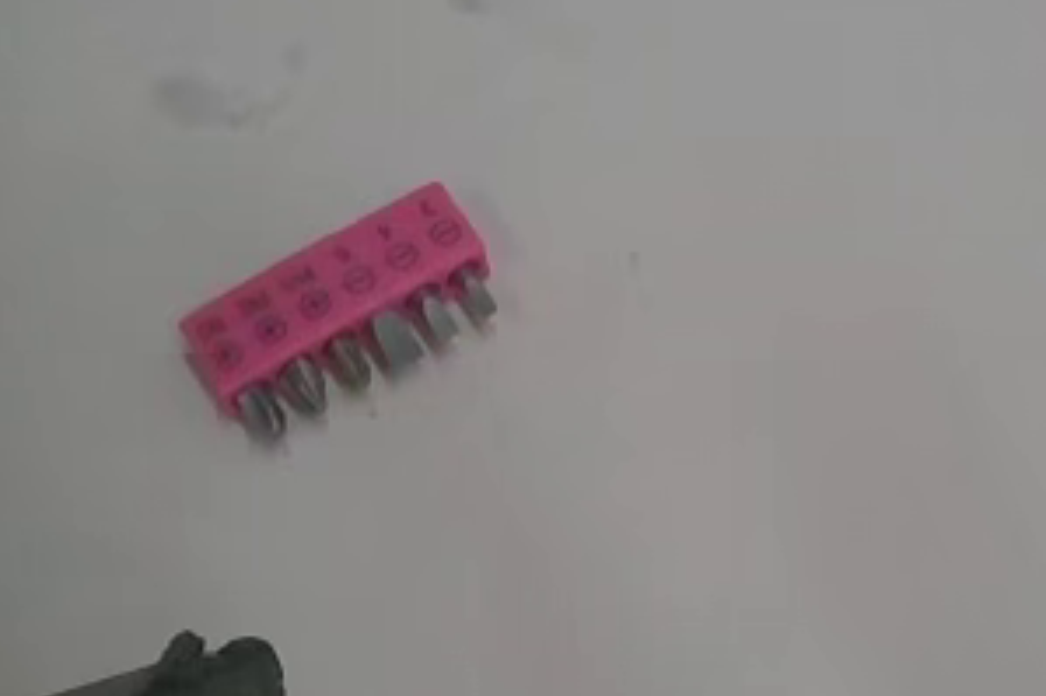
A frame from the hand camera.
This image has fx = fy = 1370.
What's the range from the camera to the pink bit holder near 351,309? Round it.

20 centimeters

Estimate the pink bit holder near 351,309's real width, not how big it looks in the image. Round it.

2 centimeters

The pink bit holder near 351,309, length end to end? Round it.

5 centimeters

